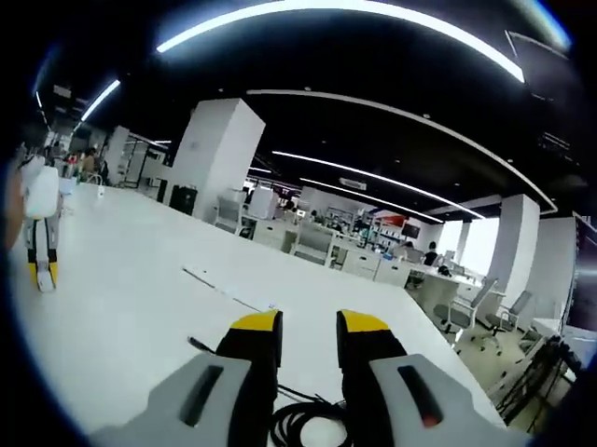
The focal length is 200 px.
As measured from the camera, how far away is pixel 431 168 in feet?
10.965

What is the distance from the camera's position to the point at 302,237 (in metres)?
2.416

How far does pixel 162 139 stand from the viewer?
4981mm

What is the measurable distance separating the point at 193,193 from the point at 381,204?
13.627 feet

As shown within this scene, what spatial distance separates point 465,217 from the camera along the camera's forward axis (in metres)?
4.401

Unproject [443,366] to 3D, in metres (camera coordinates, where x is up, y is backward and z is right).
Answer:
(-0.311, -0.276, 0.297)

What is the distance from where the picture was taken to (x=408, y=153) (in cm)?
319.9

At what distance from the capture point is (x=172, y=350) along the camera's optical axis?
0.584 ft

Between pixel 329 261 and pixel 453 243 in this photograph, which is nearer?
pixel 329 261

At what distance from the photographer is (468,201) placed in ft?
12.954

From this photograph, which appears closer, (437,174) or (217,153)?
(217,153)

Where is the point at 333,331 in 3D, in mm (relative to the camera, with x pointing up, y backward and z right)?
(-230, -385, 52)

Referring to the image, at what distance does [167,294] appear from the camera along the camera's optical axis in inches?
11.67

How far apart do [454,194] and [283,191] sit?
4469 mm

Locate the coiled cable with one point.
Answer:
(299,421)

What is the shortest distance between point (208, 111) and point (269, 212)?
2301 mm

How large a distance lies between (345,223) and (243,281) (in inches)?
172.04

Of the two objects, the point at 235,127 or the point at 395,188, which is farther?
the point at 395,188
